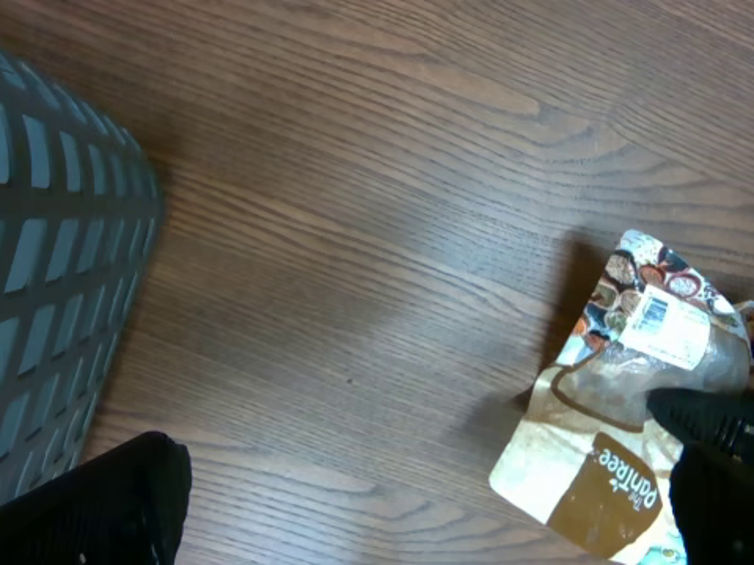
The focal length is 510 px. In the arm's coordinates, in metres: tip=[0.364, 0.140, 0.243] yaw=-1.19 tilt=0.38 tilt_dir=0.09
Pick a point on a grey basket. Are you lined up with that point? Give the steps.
Grey basket: at (41, 203)
Where the gripper would land: (384, 298)
Offset right in the picture ≈ -0.115 m
Offset up in the picture ≈ 0.051 m
Picture right, in the arm's axes = (cos(yaw), sin(yaw)) = (cos(-1.19), sin(-1.19)) = (0.372, -0.928)
Picture up, in the arm's axes = (-sin(yaw), cos(yaw)) = (0.928, 0.372)
Move = offset right · picture right + offset up · picture up = -0.115 · (0.372, -0.928) + 0.051 · (0.928, 0.372) = (0.005, 0.126) m
Target = tip + move = (0.364, 0.140) + (0.005, 0.126) = (0.369, 0.266) m
Distance to move = √(0.005² + 0.126²) = 0.126 m
Lined up (within 0.02 m)? 0.126 ≥ 0.02, so no
